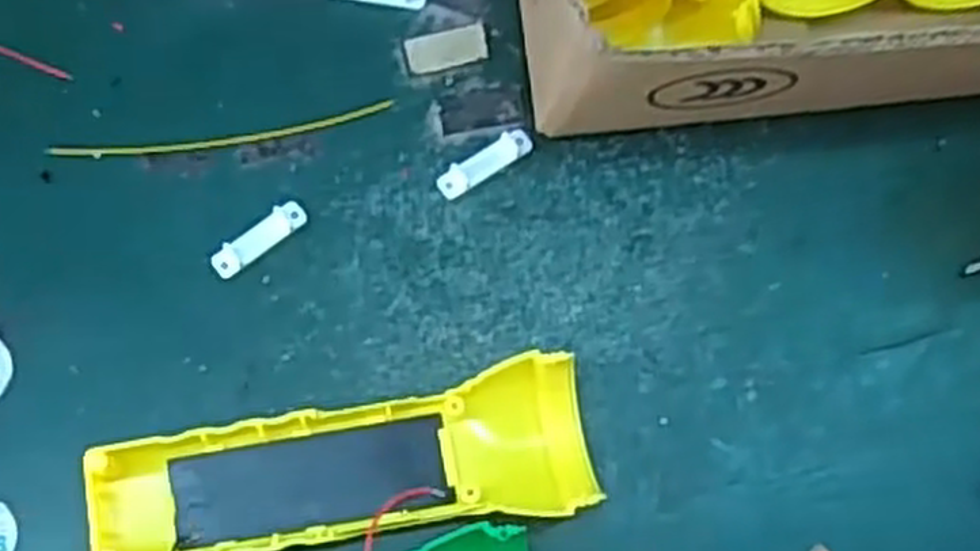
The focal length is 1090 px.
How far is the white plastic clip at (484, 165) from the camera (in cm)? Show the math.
Endpoints: (438, 192), (530, 135)
True size ≈ 3.9 cm
Size in the image = √((530 − 438)² + (192 − 135)²) = 108 px
Distance = focal length × true size / size in the image = 1090 × 3.9 / 108 = 39.4 cm
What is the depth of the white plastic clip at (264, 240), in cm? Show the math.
Endpoints: (214, 271), (303, 207)
True size ≈ 4.0 cm
Size in the image = √((303 − 214)² + (271 − 207)²) = 110 px
Distance = focal length × true size / size in the image = 1090 × 4.0 / 110 = 39.6 cm
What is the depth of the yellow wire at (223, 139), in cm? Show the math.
Endpoints: (46, 154), (391, 106)
True size ≈ 12.9 cm
Size in the image = √((391 − 46)² + (154 − 106)²) = 348 px
Distance = focal length × true size / size in the image = 1090 × 12.9 / 348 = 40.4 cm
